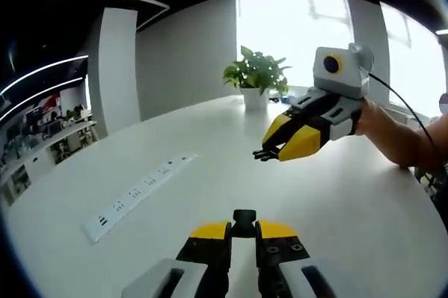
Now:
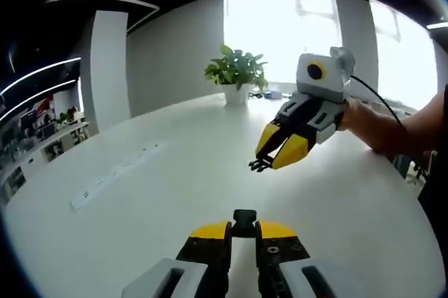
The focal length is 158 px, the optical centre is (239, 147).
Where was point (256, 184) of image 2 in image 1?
[309, 208]
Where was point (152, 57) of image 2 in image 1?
[162, 57]
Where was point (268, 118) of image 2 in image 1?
hidden
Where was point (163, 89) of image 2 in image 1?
[174, 89]
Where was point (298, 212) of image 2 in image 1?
[353, 236]
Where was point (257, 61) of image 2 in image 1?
[279, 65]
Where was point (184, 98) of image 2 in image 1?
[195, 100]
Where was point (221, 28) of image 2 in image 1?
[233, 29]
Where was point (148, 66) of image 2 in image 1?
[158, 66]
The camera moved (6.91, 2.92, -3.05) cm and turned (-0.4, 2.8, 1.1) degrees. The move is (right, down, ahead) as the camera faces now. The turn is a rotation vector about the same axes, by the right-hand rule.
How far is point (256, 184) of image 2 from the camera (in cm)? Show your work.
Match in image 1: (309, 208)
Lens distortion: too large to triangulate
Estimated depth ~ 24.0 cm
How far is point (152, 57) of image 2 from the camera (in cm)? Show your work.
Match in image 1: (162, 57)
Lens distortion: too large to triangulate
Estimated depth ~ 227.5 cm
